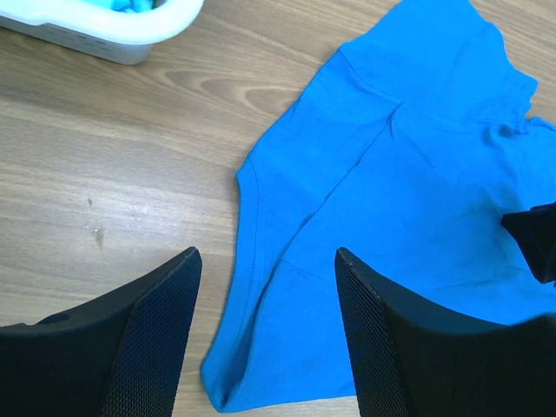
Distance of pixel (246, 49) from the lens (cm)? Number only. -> 28.3
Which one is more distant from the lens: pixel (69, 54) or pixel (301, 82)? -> pixel (301, 82)
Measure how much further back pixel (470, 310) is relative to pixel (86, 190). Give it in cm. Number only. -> 8.5
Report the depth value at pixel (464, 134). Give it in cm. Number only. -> 34.2
